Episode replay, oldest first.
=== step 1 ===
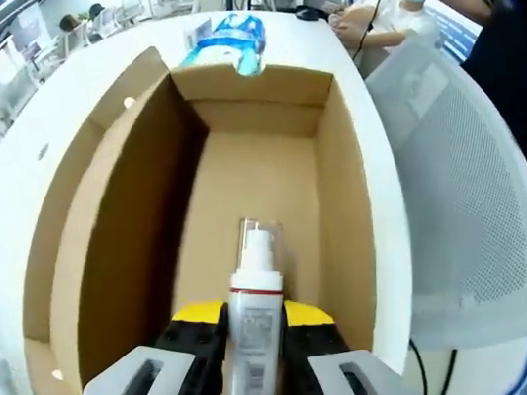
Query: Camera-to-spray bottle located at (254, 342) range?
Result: 3.4 inches
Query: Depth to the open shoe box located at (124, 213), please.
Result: 4.7 inches
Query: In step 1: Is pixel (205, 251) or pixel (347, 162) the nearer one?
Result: pixel (347, 162)
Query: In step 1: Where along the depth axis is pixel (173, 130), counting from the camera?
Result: 7.1 inches
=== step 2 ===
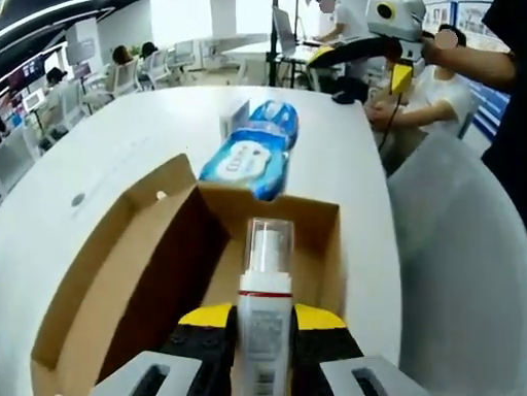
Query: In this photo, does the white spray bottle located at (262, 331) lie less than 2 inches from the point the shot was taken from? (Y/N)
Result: N
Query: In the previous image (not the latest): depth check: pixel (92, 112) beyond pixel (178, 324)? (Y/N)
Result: Y
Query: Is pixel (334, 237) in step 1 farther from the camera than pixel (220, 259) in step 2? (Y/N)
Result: N
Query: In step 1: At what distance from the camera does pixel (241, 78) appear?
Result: 6.6 inches
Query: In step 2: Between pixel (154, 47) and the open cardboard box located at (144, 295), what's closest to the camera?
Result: the open cardboard box located at (144, 295)
